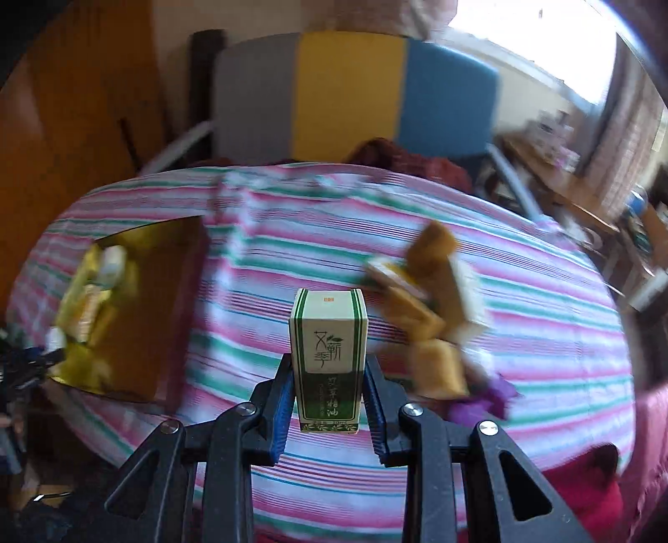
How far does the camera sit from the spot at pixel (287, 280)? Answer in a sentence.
The estimated depth of the spot at pixel (287, 280) from the camera is 13.5 inches.
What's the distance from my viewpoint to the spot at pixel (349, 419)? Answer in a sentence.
From the viewpoint of this photo, the spot at pixel (349, 419) is 4.1 inches away.
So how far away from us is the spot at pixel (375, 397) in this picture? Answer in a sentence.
In camera coordinates, the spot at pixel (375, 397) has a depth of 3.3 inches.
